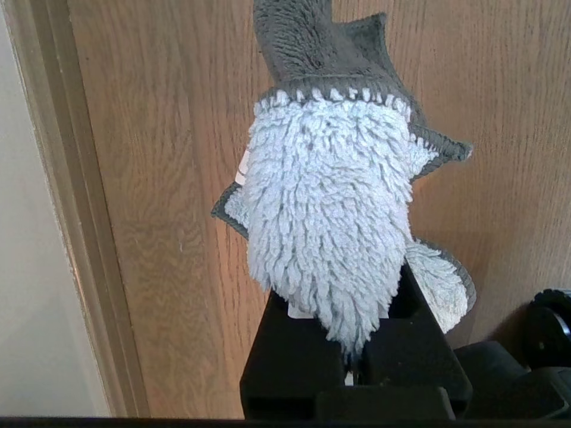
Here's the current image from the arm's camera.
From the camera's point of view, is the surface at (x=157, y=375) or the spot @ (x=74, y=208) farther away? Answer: surface at (x=157, y=375)
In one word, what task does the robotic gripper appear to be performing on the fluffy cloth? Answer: Grasping
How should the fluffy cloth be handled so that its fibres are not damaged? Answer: It should be moved gently, without dragging or snagging its long, loose pile.
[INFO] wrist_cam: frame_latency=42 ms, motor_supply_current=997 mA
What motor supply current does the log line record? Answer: The log line records a motor supply current of 997 mA.
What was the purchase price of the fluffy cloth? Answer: The photograph does not show what the cloth cost, so its price cannot be determined.
